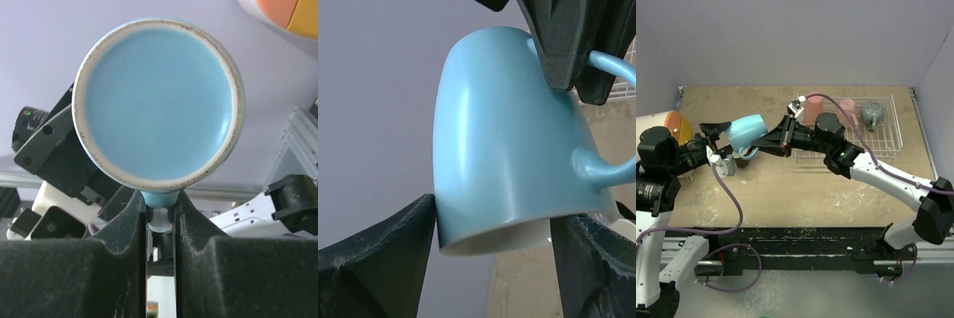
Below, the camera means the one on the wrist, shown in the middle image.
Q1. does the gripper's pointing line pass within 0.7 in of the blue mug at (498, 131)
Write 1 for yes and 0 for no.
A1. 0

